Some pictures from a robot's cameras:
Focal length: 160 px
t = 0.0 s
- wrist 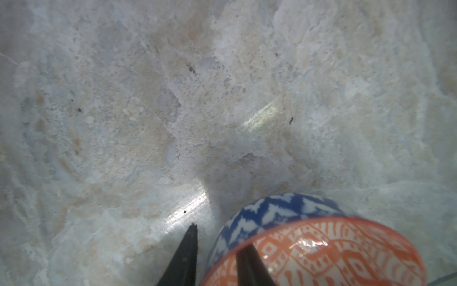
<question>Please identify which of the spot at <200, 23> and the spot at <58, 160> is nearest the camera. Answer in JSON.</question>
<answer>{"value": "spot at <200, 23>"}</answer>
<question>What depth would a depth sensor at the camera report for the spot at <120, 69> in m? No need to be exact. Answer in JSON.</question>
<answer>{"value_m": 0.10}</answer>
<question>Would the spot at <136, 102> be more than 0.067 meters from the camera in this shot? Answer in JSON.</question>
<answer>{"value": true}</answer>
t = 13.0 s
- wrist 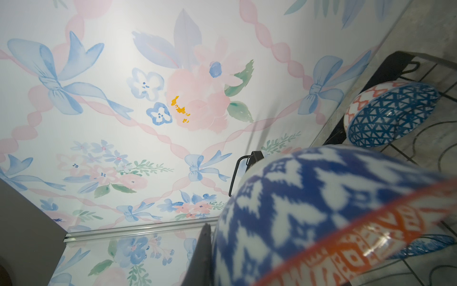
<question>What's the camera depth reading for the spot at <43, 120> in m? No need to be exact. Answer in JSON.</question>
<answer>{"value_m": 0.37}</answer>
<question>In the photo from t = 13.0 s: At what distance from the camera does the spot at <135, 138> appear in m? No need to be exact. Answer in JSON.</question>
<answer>{"value_m": 0.44}</answer>
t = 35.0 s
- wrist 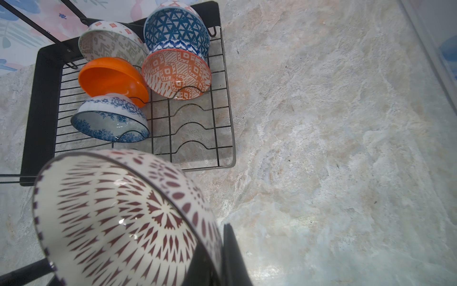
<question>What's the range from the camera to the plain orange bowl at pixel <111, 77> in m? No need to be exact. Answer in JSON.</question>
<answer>{"value_m": 0.29}</answer>
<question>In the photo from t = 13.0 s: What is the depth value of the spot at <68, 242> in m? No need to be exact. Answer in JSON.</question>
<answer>{"value_m": 0.72}</answer>
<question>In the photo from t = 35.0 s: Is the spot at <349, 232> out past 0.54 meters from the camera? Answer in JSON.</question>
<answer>{"value": false}</answer>
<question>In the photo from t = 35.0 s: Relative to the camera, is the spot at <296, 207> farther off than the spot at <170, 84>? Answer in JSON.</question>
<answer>{"value": false}</answer>
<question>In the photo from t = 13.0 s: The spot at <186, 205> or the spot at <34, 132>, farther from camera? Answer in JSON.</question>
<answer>{"value": "spot at <186, 205>"}</answer>
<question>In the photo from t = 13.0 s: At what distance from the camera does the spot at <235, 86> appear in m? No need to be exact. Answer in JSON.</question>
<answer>{"value_m": 0.36}</answer>
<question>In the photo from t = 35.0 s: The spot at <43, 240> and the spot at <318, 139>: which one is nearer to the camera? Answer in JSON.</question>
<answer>{"value": "spot at <43, 240>"}</answer>
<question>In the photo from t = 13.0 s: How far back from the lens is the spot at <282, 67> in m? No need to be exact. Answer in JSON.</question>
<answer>{"value_m": 0.35}</answer>
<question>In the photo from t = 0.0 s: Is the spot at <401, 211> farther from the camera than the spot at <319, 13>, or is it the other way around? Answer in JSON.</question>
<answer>{"value": "spot at <401, 211>"}</answer>
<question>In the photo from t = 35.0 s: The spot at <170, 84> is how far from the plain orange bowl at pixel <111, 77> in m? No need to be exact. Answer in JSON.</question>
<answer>{"value_m": 0.10}</answer>
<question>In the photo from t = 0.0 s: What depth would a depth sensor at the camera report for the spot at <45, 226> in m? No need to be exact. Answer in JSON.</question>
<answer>{"value_m": 0.13}</answer>
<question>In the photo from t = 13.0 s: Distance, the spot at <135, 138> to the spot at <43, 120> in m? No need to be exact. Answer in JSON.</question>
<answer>{"value_m": 0.20}</answer>
